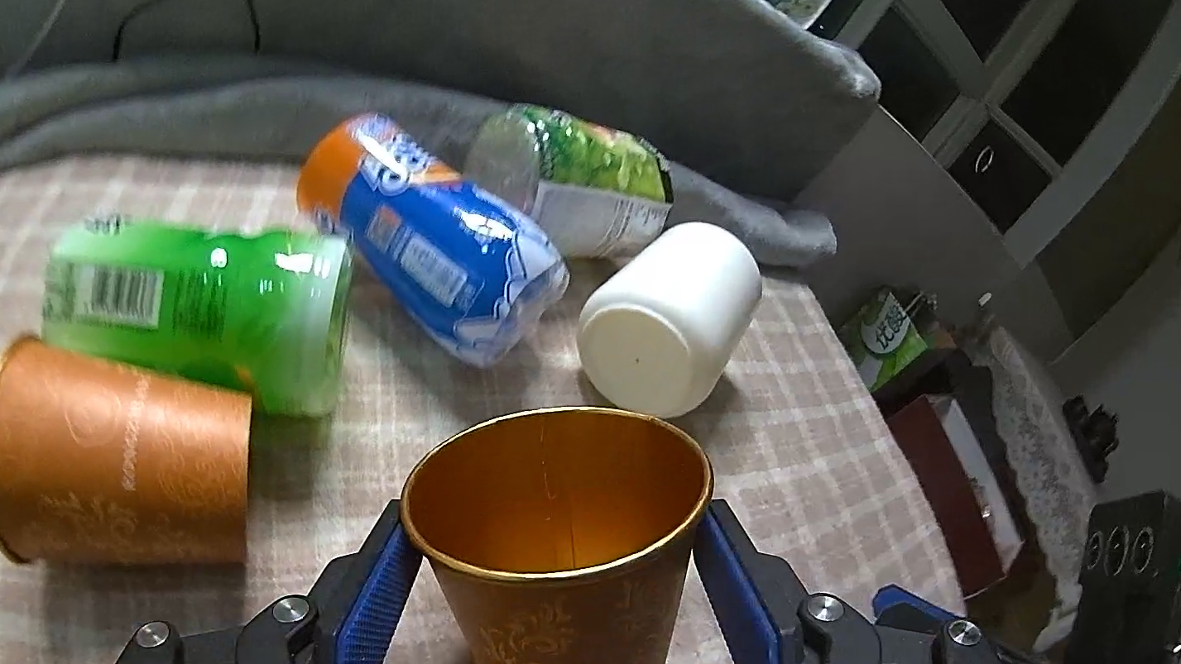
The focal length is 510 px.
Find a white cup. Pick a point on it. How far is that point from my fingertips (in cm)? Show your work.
Where the fingertips would meet: at (558, 509), depth ≈ 13.1 cm
White cup: at (662, 328), depth ≈ 20.5 cm
Ahead = object depth - fingertip depth = 20.5 - 13.1 = 7.4 cm
Right of the fingertips ≈ 4.2 cm
Down from the fingertips ≈ -5.4 cm
Distance = sqrt(ahead^2 + right^2 + down^2) = sqrt(7.4^2 + 4.2^2 + (-5.4)^2) = 10.1 cm
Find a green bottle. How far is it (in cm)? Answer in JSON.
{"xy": [226, 309], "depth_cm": 13.1}
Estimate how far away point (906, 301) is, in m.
0.67
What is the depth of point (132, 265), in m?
0.12
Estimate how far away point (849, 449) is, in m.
0.32
